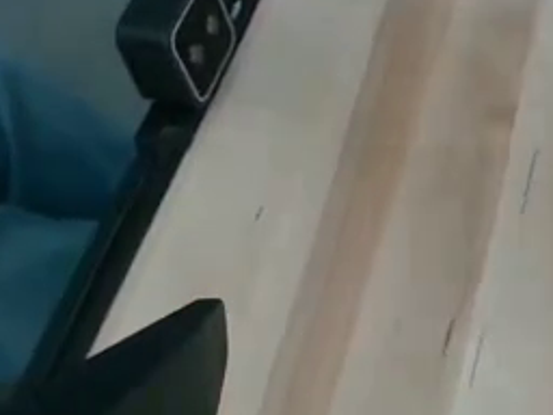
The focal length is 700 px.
Input: Checking: how far is point (74, 301) from my camera right now?
Output: 0.295 metres
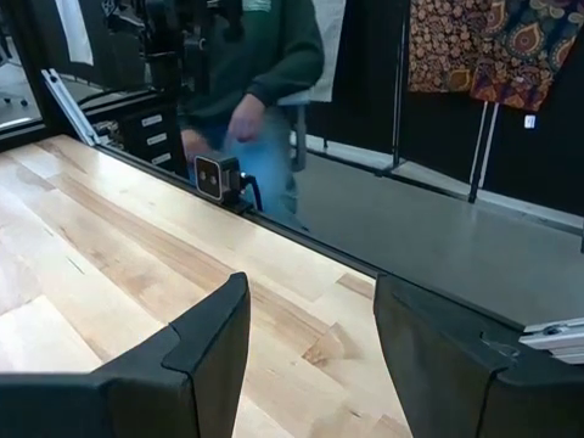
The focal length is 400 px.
Input: Checking: how far is point (561, 128) from my camera right now?
Output: 1.788 metres
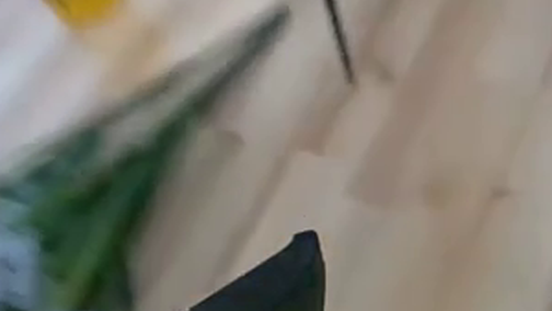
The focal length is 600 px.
Input: Checking: how far is point (15, 310) from my camera right now?
Output: 0.344 metres
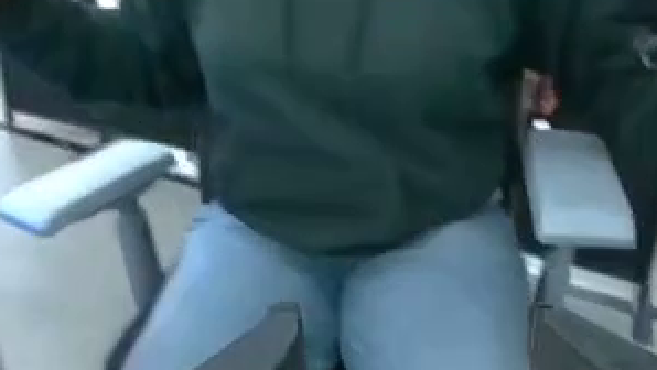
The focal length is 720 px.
Input: Checking: how far is point (459, 327) from my camera right now?
Output: 0.719 metres
